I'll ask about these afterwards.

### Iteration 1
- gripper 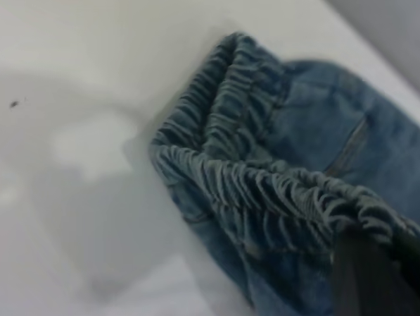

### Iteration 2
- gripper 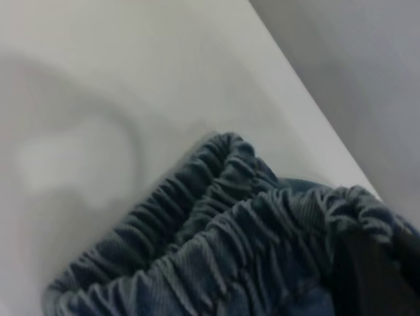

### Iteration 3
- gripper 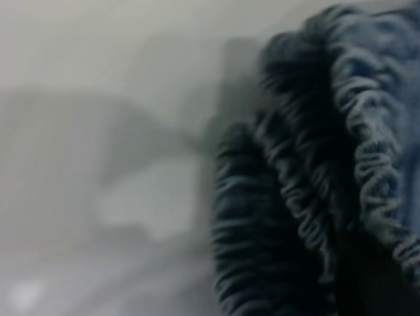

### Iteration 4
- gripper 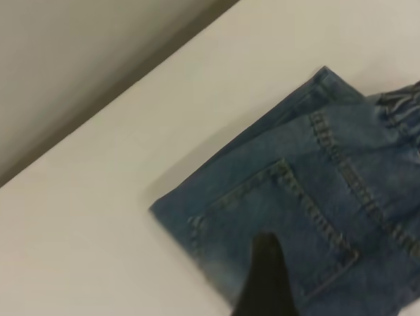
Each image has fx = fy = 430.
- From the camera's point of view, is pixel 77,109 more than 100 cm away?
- Nope
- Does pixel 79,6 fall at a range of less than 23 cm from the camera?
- Nope
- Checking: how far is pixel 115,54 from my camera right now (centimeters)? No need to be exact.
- Relative to the camera, pixel 115,54 sits at a depth of 51 cm.
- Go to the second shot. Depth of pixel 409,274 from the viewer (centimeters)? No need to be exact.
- Pixel 409,274 sits 10 cm from the camera.
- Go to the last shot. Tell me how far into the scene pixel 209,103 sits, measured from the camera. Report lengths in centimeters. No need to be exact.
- Pixel 209,103 lies at roughly 44 cm from the camera.
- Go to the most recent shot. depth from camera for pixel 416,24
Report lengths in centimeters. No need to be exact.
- The camera depth at pixel 416,24 is 44 cm.
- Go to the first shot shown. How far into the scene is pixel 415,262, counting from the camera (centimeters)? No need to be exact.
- The z-distance from the camera to pixel 415,262 is 10 cm.
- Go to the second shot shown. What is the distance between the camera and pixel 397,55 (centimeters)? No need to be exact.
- In camera coordinates, pixel 397,55 has a depth of 34 cm.
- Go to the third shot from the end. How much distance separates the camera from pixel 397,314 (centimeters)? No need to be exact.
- The distance from the camera to pixel 397,314 comes out to 8 cm.
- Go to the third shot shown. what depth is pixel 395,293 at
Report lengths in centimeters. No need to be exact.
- The camera sees pixel 395,293 at a depth of 9 cm.
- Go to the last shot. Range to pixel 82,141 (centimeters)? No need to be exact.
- The camera depth at pixel 82,141 is 45 cm.
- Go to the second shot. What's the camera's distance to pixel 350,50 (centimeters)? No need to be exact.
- Seen from the camera, pixel 350,50 lies at a depth of 36 cm.
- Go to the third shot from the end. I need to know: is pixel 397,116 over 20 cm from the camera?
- Yep
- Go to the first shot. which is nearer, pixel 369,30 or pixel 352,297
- Depth-wise, of pixel 369,30 and pixel 352,297, the nearer is pixel 352,297.
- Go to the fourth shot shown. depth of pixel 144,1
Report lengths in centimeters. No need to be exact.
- Relative to the camera, pixel 144,1 sits at a depth of 48 cm.
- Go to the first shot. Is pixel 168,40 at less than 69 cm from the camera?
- Yep
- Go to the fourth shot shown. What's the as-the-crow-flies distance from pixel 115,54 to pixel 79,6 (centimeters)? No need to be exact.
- Taking depth into account, pixel 115,54 and pixel 79,6 are 10 cm apart.
